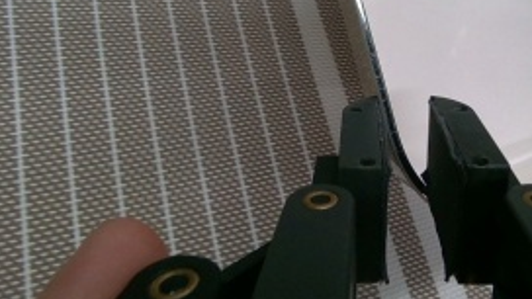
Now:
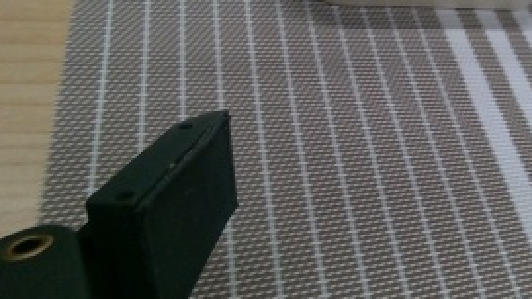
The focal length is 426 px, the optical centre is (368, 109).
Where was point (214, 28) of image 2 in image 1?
[14, 112]
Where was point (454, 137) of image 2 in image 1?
hidden
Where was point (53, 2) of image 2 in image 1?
out of view
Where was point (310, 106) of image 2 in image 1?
[143, 204]
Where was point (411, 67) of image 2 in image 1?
[271, 130]
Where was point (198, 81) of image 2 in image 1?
out of view
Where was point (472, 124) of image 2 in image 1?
hidden
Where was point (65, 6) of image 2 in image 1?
out of view
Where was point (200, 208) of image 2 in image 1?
on the gripper
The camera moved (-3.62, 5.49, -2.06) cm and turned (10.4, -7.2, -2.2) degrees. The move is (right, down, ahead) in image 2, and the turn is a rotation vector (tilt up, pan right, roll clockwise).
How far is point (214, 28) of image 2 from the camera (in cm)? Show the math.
Match in image 1: (14, 112)
Lens distortion: small
Corrected for the turn = (14, 112) rotated by (-10.4, 7.2, 2.2) degrees = (91, 175)
Shift in y = 175 - 28 = 147 px
Pixels from centre = 175 - 109 = 66 px
Depth = (focal length * move down - pixels from centre * move ahead) / shift = (426 * 5.49 - 66 * (-2.06)) / 147 = (2338.74 - (-135.96)) / 147 = 2474.7 / 147 = 16.8 cm
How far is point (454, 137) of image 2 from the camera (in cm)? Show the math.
Match in image 1: hidden, so can't triangulate
Depth ~ 16.9 cm
